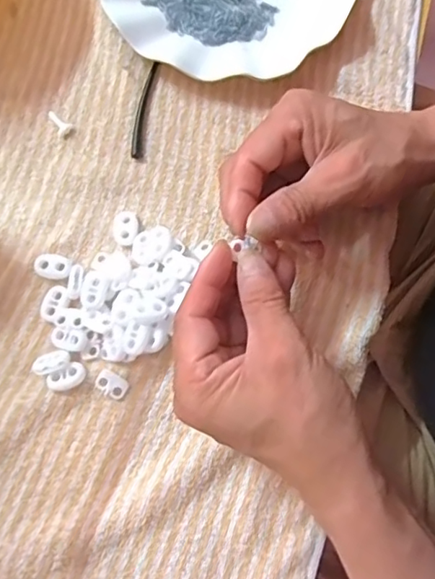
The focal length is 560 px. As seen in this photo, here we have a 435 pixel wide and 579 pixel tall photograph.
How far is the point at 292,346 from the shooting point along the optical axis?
264 mm

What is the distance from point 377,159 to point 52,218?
0.701 feet

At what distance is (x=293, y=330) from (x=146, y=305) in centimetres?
10.4

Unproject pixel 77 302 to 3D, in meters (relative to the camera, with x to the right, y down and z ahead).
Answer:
(-0.084, 0.005, 0.355)

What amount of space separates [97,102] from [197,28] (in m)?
0.088

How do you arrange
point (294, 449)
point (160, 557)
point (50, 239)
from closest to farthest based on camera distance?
point (294, 449)
point (160, 557)
point (50, 239)

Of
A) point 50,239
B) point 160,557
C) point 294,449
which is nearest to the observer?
point 294,449

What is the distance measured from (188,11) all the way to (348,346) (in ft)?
0.858

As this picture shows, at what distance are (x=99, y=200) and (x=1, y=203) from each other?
6.5 centimetres

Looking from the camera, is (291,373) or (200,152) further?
(200,152)

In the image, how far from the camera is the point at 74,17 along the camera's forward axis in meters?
0.407

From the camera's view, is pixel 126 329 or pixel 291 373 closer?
pixel 291 373

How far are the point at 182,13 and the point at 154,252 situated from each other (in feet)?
0.590

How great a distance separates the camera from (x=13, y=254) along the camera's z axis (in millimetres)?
374

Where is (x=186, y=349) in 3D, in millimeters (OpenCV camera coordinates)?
(-14, 27, 278)

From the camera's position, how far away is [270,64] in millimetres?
362

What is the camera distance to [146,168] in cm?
37.7

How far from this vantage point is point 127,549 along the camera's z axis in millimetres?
332

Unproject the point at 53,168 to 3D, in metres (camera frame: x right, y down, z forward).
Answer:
(-0.108, -0.084, 0.381)

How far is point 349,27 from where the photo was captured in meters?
0.376

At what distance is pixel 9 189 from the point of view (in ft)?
1.258

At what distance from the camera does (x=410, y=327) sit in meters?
0.400

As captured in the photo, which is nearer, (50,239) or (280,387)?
(280,387)
